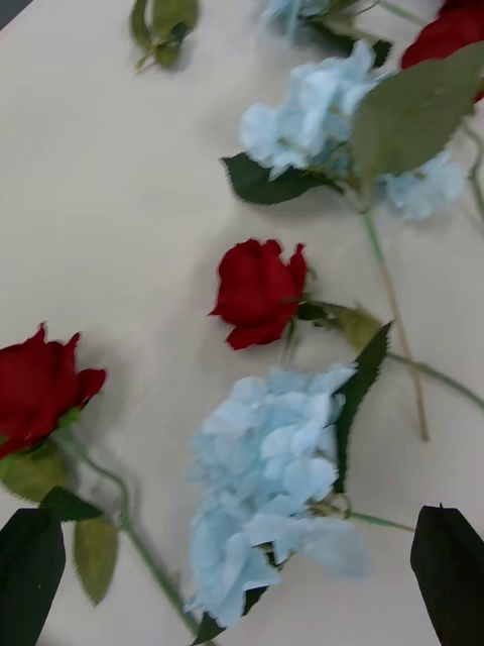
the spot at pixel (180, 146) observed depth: 35.5 centimeters
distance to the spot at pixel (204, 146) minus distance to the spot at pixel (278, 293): 8.0 centimeters
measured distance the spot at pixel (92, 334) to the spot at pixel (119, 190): 12.7 centimeters
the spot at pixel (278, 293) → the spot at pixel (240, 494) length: 13.6 centimeters
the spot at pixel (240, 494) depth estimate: 20.2 centimeters
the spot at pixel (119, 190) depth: 33.8 centimeters
